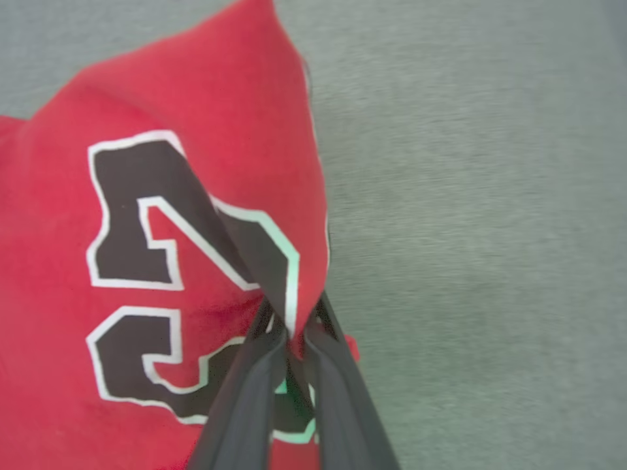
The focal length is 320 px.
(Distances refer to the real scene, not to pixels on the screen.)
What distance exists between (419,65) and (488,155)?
0.066 m

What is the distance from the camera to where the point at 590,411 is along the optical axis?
0.151m

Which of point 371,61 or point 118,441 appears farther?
point 371,61

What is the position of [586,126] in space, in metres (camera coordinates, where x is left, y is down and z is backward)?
(-0.155, -0.061, -0.191)

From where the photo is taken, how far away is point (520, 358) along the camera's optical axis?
15.6 cm

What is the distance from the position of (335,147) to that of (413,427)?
0.146 metres

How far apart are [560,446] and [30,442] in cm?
26.5

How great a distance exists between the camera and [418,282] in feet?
0.534

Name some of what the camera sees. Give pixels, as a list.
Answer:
- garment (37, 248)

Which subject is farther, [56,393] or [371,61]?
[371,61]

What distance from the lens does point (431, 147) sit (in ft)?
0.598

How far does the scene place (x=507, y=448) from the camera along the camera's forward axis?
14.6 centimetres

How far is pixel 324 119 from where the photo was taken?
0.598 feet

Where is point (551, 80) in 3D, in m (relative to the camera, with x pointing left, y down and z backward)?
(-0.141, -0.091, -0.201)

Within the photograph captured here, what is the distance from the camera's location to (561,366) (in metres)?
0.156

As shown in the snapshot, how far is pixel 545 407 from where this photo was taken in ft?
0.495

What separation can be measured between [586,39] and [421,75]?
0.114m
